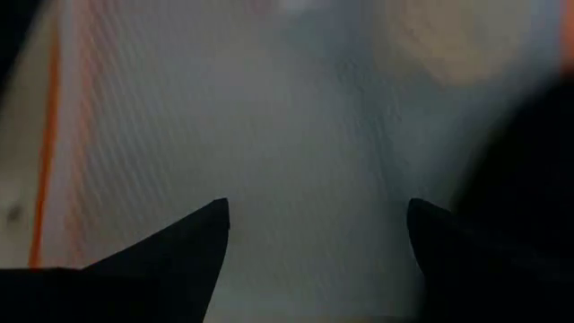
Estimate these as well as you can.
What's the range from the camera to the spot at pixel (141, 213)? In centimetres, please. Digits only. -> 13.2
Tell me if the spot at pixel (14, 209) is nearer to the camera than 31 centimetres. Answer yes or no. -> yes
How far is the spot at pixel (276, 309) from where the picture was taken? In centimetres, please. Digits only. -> 13.7
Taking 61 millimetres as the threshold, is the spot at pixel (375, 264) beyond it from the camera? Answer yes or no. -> yes
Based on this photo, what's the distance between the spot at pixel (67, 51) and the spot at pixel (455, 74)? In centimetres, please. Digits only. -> 18.6
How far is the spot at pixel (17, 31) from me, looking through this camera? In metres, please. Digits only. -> 0.125
